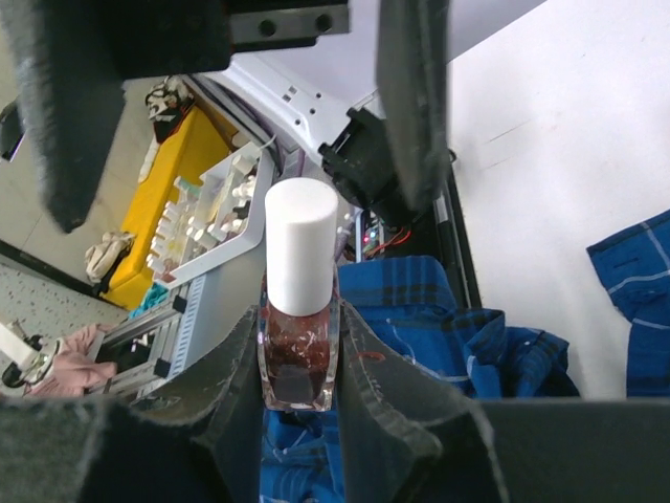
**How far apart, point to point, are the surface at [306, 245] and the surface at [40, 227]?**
268 centimeters.

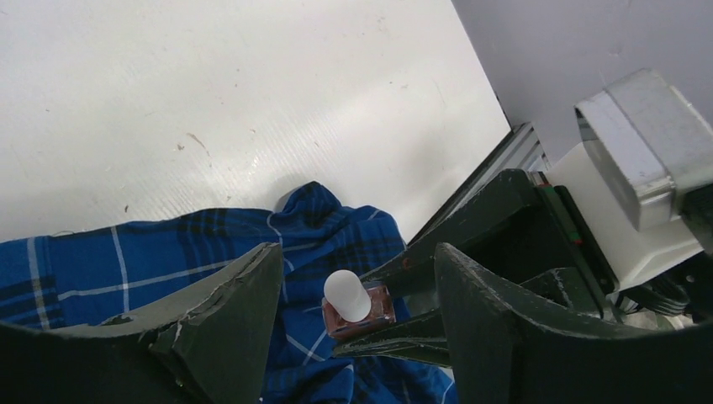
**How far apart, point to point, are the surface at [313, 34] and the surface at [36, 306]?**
36 centimeters.

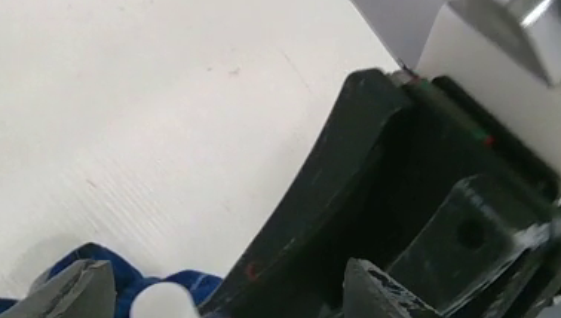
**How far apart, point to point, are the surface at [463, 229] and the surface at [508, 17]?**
5 centimeters.

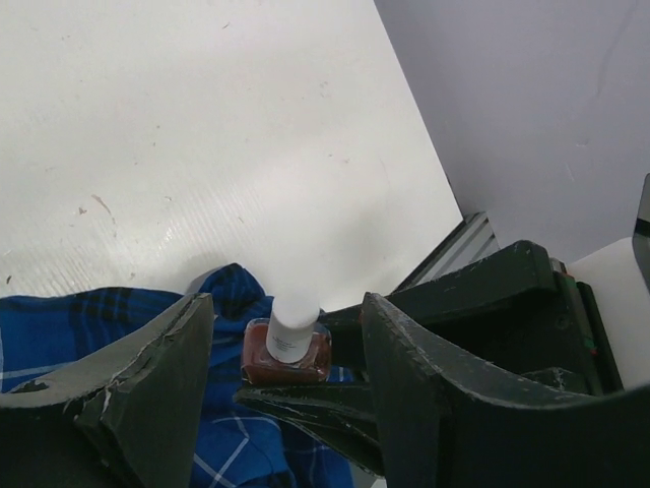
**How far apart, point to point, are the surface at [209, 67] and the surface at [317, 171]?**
16 centimeters.

